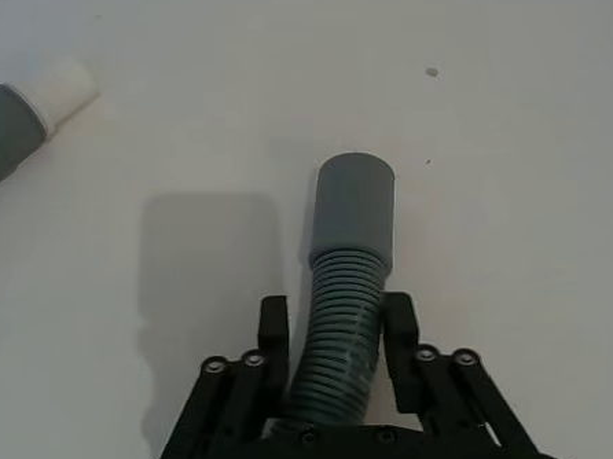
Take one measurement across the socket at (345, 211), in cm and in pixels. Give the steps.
Physical size ≈ 2.8 cm
Endpoints: (313, 209), (394, 216)
Size in pixels = √((394 - 313)² + (216 - 209)²) = 81 px
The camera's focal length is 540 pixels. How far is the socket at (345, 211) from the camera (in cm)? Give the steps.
Depth = focal length · physical size / size in pixels = 540 · 2.8 / 81 = 18.7 cm
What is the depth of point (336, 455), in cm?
11.1
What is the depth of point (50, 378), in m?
0.177
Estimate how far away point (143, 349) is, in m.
0.184
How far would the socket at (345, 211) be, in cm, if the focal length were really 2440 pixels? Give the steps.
Depth = focal length · physical size / size in pixels = 2440 · 2.8 / 81 = 84.3 cm
